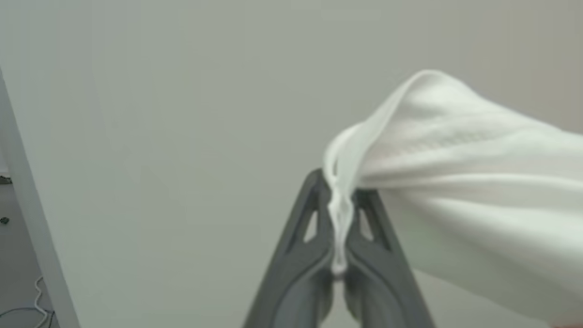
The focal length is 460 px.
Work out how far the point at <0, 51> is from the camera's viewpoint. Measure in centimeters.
43 centimeters.
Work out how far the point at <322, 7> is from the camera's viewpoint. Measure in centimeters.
37 centimeters.
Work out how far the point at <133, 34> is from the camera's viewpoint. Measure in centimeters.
40 centimeters.
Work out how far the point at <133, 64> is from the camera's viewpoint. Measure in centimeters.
41 centimeters.
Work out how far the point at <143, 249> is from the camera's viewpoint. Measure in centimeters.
49 centimeters.
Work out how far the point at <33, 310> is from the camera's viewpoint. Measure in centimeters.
152 centimeters.
